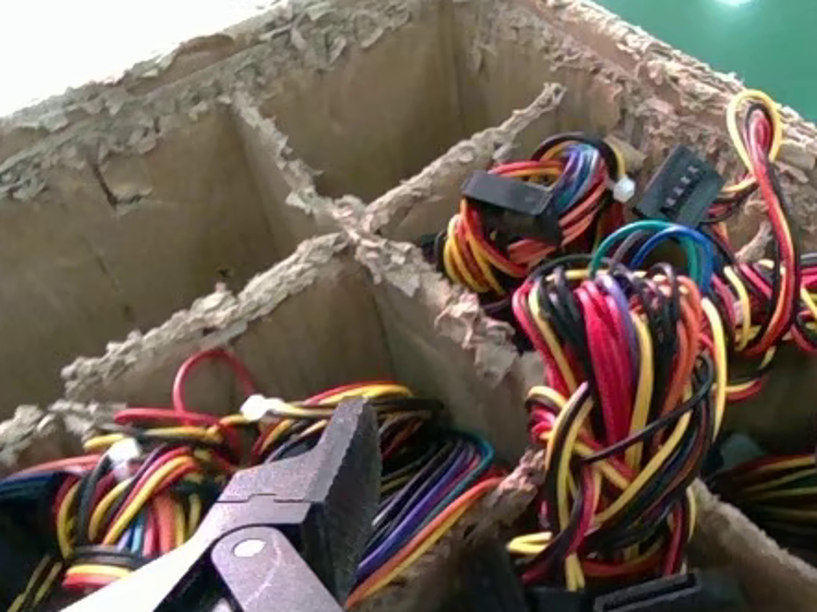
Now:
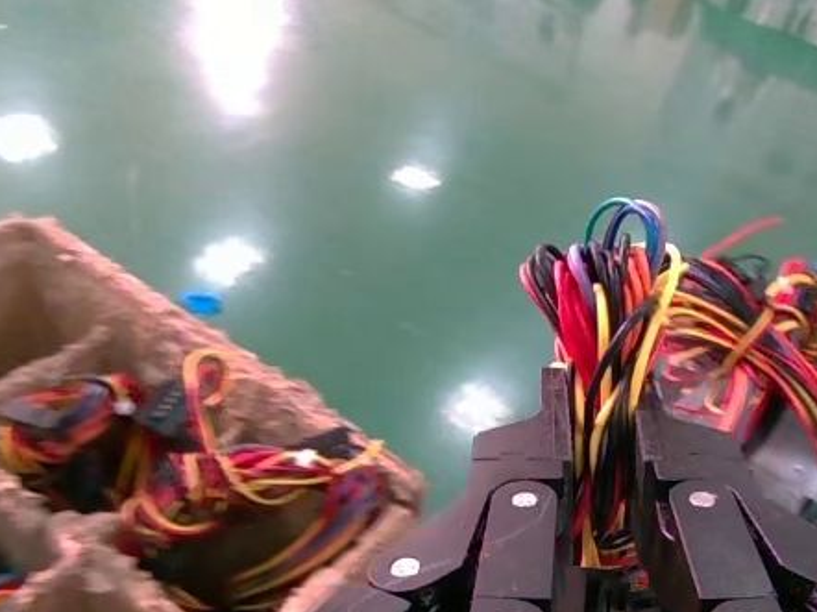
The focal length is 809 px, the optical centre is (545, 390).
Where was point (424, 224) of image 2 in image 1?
[775, 18]
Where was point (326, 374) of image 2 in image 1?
hidden
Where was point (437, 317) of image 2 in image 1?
hidden
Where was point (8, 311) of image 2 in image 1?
[424, 74]
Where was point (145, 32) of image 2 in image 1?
out of view
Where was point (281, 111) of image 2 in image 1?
out of view
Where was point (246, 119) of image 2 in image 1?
out of view
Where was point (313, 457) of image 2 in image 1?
out of view
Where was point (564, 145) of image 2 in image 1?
out of view
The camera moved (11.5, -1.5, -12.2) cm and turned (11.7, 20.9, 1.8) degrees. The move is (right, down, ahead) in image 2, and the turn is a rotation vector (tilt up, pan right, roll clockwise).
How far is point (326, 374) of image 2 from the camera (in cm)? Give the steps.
Match in image 1: hidden, so can't triangulate
Estimated depth ≈ 172.0 cm
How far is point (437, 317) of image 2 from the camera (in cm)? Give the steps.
Match in image 1: hidden, so can't triangulate
Estimated depth ≈ 196.2 cm
